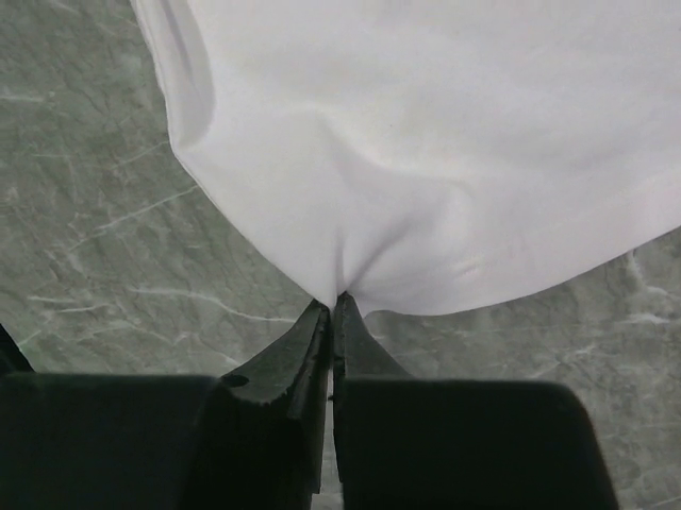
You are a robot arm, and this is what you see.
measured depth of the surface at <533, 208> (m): 0.185
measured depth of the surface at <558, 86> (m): 0.169
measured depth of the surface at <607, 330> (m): 0.214
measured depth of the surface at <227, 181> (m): 0.183
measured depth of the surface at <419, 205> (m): 0.179
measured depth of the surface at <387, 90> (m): 0.169
